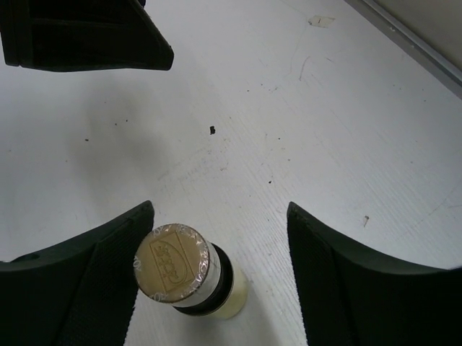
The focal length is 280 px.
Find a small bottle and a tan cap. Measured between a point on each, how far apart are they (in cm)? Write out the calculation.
Small bottle: at (183, 272), depth: about 9.8 cm
Tan cap: at (172, 259), depth: about 10.0 cm
Offset in the image plane: about 0.6 cm
Depth offset = 10.0 - 9.8 = 0.2 cm
Straight-line distance = sqrt(offset in the image plane^2 + depth offset^2) = sqrt(0.6^2 + 0.2^2) = 0.6 cm
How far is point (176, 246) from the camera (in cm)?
10.1
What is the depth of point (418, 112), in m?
0.29
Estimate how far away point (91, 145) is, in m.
0.31
